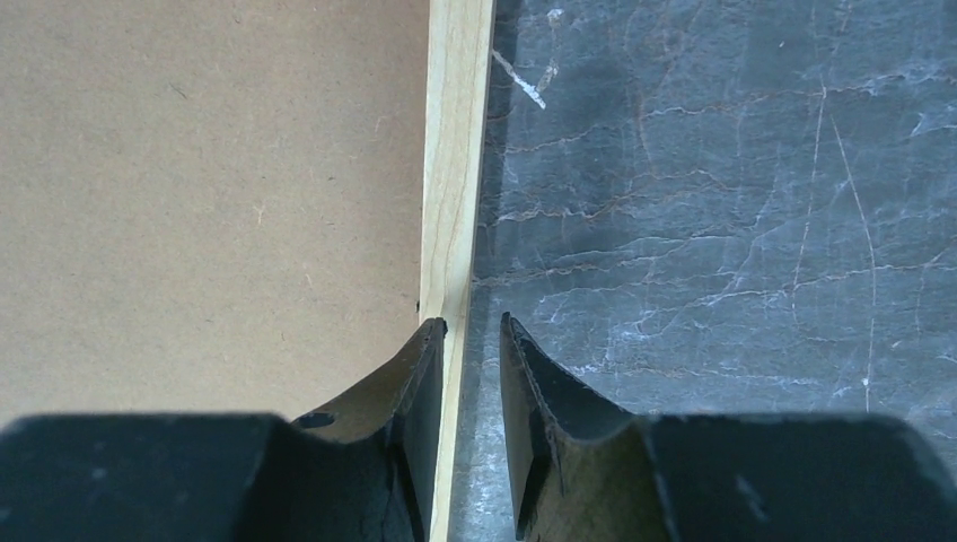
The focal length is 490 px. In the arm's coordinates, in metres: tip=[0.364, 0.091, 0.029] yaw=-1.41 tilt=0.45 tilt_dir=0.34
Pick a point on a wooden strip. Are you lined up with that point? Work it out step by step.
Wooden strip: pixel (440, 299)
Spot straight below the gripper: (473, 312)
Offset right in the image ≈ -0.010 m
Offset up in the image ≈ 0.005 m
Image right, in the arm's axes = (cos(yaw), sin(yaw)) = (cos(-1.41), sin(-1.41)) = (0.160, -0.987)
Image up, in the arm's axes = (-sin(yaw), cos(yaw)) = (0.987, 0.160)
Move = offset right * image right + offset up * image up = -0.010 * (0.160, -0.987) + 0.005 * (0.987, 0.160) = (0.003, 0.011) m
New position = tip + move = (0.364, 0.091) + (0.003, 0.011) = (0.367, 0.102) m
Length of the move = sqrt(0.003^2 + 0.011^2) = 0.011 m
Lined up (within 0.02 m)? 0.011 < 0.02, so yes
